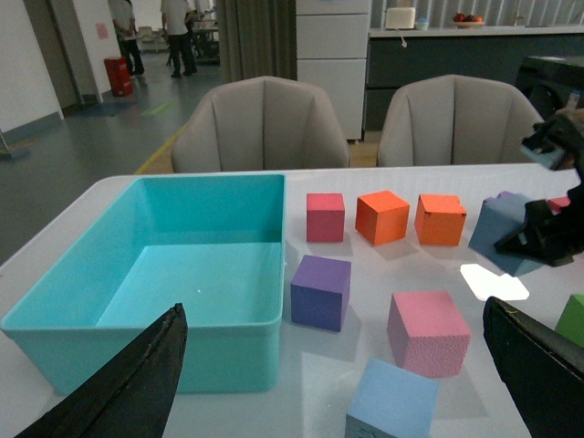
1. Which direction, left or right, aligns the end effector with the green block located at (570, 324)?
That's right.
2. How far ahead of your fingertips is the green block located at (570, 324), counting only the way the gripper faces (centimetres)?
19.9cm more.
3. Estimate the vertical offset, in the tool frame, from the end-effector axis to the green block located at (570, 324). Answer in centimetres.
It's 21.2cm down.
